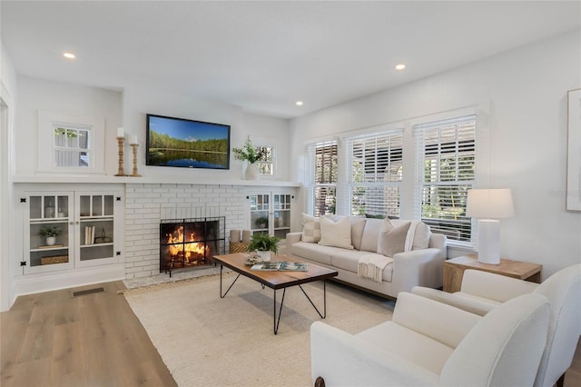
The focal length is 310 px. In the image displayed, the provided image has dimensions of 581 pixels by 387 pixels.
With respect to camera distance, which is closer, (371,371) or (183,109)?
(371,371)

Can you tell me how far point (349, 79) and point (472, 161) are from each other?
180 cm

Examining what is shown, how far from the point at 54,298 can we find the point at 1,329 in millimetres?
839

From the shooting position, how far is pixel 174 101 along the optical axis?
15.8 ft

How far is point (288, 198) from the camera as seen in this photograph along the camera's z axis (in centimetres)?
620

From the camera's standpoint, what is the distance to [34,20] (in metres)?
2.70

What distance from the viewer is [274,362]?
229 centimetres

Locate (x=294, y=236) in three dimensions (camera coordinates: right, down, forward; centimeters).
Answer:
(6, 67, 484)

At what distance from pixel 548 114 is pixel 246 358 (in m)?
3.48

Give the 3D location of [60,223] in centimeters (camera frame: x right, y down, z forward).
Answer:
(-301, 39, 408)

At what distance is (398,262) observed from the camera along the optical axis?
3252mm

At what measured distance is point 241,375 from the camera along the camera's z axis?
2.14 m

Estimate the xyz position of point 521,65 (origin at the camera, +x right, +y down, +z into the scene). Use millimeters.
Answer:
(2329, -1286, 3148)

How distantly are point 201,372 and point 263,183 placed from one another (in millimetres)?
3604

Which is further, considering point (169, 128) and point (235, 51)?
point (169, 128)

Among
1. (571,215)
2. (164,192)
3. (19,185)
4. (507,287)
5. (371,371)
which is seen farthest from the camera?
(164,192)

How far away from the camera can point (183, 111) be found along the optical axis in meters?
4.91

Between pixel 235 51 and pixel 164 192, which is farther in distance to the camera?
pixel 164 192

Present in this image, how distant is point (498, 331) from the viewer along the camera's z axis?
1.02m

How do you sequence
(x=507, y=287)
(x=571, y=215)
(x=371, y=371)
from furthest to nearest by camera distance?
(x=571, y=215)
(x=507, y=287)
(x=371, y=371)

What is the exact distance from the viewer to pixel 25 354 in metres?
2.42

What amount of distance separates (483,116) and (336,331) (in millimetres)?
3105

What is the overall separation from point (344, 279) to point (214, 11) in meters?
3.12
